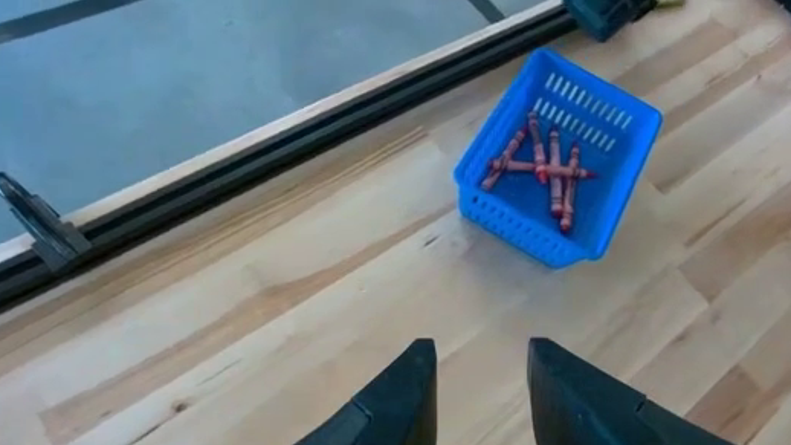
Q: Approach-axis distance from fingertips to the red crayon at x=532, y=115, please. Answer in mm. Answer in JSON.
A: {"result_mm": 354}
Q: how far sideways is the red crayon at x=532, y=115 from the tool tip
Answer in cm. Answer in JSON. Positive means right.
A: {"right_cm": 7}
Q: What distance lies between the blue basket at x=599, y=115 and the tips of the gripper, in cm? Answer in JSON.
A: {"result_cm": 35}
